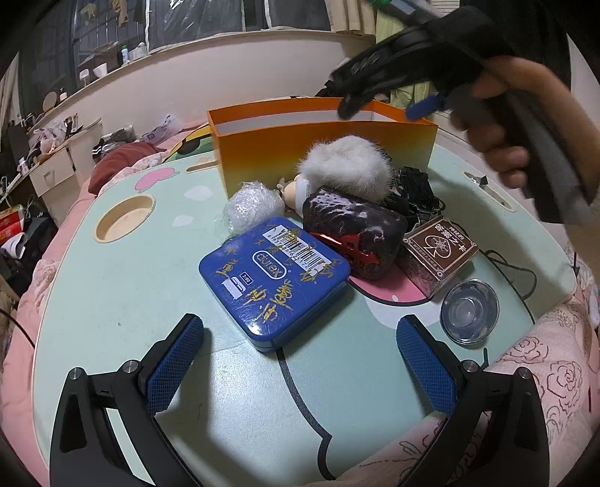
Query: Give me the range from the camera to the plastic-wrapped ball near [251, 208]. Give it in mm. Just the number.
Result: 141
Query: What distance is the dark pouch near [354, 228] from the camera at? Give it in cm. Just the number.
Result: 11.7
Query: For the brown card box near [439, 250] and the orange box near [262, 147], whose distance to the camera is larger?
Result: orange box
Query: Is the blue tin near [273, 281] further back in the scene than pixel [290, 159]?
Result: no
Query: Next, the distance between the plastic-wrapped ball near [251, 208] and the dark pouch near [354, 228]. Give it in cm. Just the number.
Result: 6.5
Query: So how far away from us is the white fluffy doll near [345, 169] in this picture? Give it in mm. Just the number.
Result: 122
